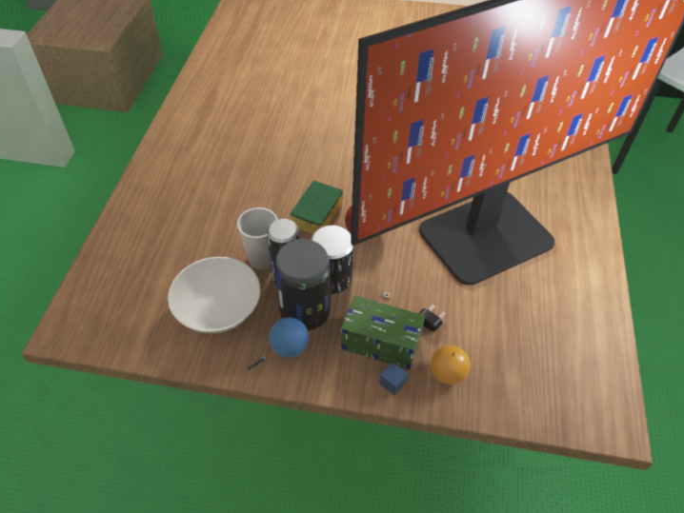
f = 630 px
- the depth at the charger located at x=432, y=319? No need to be exact. Spell it out.
- one thousand seventy-two millimetres
- Find the depth of the monitor located at x=504, y=106. No need to be exact. Spell it out.
- nine hundred forty-four millimetres
- Please tell me the depth of the sponge located at x=316, y=207 as seen from the camera. No need to be exact. Spell it out.
- one thousand two hundred ten millimetres
- Give the depth of the box located at x=381, y=331 relative to the camera. No need to be exact. Spell it out.
- one thousand three millimetres
